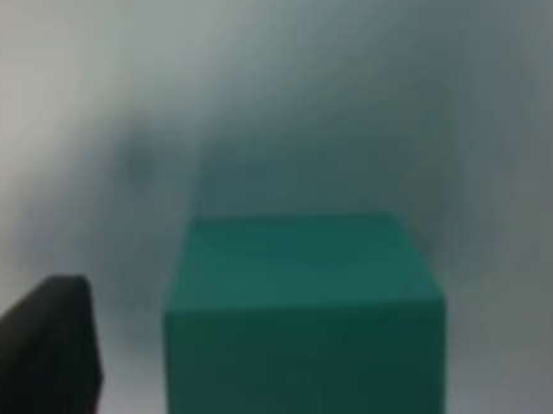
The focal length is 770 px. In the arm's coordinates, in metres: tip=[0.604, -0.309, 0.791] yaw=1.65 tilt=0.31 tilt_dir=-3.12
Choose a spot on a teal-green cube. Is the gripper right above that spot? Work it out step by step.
Teal-green cube: pixel (306, 313)
Going straight down, the gripper lands at: (315, 303)
Offset right in the image ≈ -0.002 m
Offset up in the image ≈ 0.004 m
Image right, in the arm's axes = (cos(yaw), sin(yaw)) = (cos(1.65), sin(1.65)) = (-0.079, 0.997)
Image up, in the arm's axes = (-sin(yaw), cos(yaw)) = (-0.997, -0.079)
Move = offset right × image right + offset up × image up = -0.002 × (-0.079, 0.997) + 0.004 × (-0.997, -0.079) = (-0.004, -0.002) m
Target = tip + move = (0.604, -0.309) + (-0.004, -0.002) = (0.600, -0.311) m
Distance to move = √((-0.004)² + (-0.002)²) = 0.004 m
Lined up (within 0.02 m)? 0.004 < 0.02, so yes
